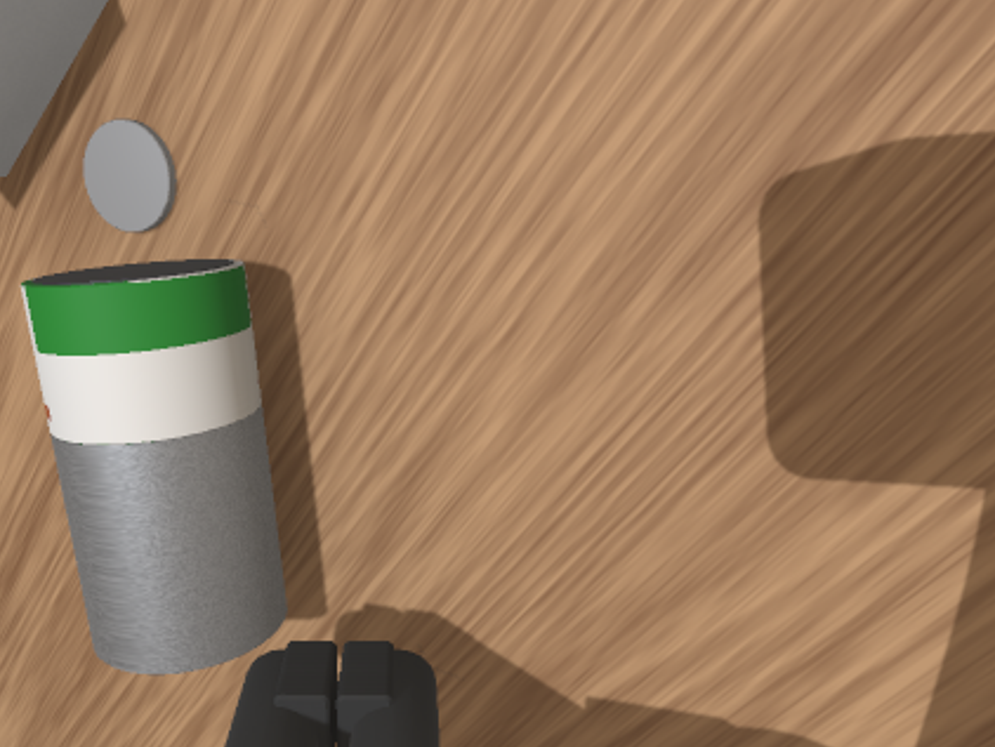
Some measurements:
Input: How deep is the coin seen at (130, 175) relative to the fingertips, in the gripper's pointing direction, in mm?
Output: About 35mm.
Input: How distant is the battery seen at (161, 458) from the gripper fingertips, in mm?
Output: About 46mm.
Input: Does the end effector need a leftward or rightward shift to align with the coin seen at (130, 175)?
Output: Left.
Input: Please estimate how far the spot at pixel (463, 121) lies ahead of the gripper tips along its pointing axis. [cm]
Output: About 1.3cm.
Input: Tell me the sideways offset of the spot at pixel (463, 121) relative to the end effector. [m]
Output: Right by 0.018m.
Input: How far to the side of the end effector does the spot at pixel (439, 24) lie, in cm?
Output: Right by 1.5cm.
